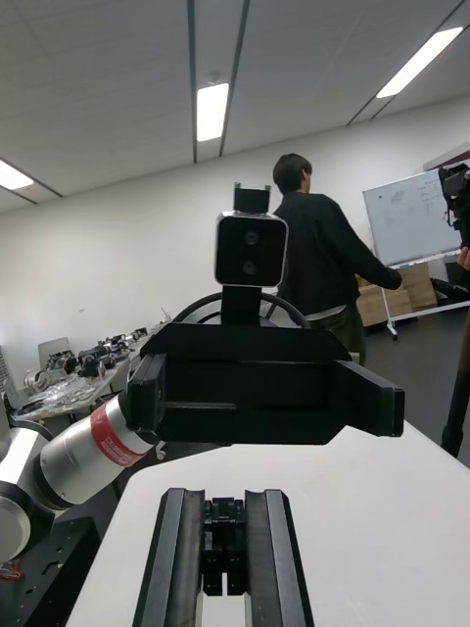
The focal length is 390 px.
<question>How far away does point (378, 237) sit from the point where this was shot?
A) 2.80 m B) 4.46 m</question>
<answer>B</answer>
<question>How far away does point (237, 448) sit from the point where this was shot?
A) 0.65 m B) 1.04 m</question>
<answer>B</answer>
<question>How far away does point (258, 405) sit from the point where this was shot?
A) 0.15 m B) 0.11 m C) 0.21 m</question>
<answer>C</answer>
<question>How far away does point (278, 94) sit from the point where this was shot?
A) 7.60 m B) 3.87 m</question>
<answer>B</answer>
